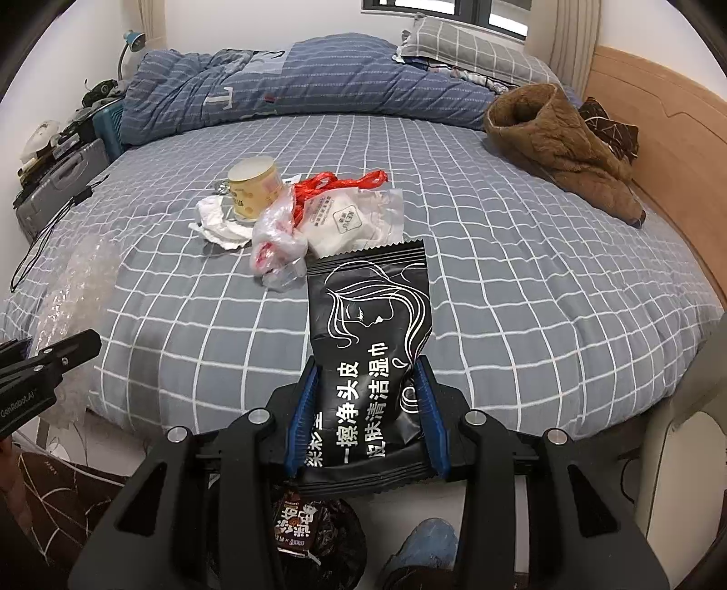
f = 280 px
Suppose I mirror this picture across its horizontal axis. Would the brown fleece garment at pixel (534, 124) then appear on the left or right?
right

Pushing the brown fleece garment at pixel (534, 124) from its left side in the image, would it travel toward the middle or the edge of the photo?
the edge

